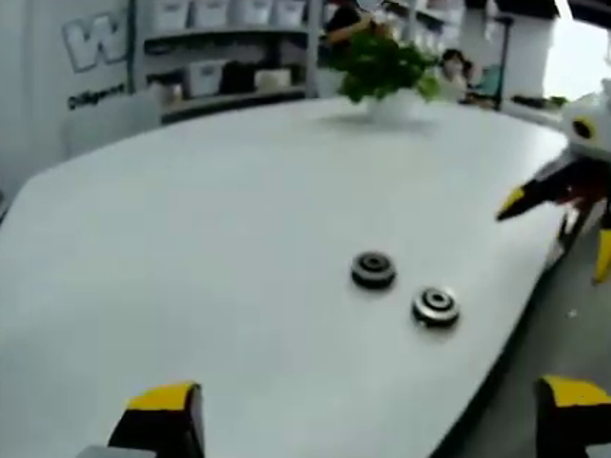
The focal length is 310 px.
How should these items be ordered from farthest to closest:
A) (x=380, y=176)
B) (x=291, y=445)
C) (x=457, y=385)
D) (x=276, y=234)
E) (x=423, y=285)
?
(x=380, y=176)
(x=276, y=234)
(x=423, y=285)
(x=457, y=385)
(x=291, y=445)

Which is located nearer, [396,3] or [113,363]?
[113,363]

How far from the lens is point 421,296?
0.246m

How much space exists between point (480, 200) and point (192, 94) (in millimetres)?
2293

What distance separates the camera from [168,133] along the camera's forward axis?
0.923m

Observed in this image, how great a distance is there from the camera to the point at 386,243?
352 millimetres

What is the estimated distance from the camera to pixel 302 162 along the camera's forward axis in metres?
0.600

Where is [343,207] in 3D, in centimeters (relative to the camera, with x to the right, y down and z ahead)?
(5.3, -3.1, 43.0)

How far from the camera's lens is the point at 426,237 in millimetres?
359

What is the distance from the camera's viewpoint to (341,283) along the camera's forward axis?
294 mm

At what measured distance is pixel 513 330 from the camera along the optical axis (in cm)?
22.4

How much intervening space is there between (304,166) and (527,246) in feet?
1.349

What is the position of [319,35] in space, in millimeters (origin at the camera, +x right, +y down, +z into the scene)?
(51, -1724, 2352)

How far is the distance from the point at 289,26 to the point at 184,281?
2.428 meters

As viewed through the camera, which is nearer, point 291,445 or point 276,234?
point 291,445

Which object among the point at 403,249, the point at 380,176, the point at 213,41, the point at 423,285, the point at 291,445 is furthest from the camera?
the point at 213,41

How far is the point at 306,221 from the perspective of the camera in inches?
15.66

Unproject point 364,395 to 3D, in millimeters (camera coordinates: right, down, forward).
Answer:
(38, 117, 191)

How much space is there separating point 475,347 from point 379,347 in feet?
0.275

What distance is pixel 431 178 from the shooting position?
0.529m

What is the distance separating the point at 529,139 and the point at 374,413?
1245mm

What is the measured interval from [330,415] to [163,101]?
7.735ft

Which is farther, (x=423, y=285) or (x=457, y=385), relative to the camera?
(x=423, y=285)
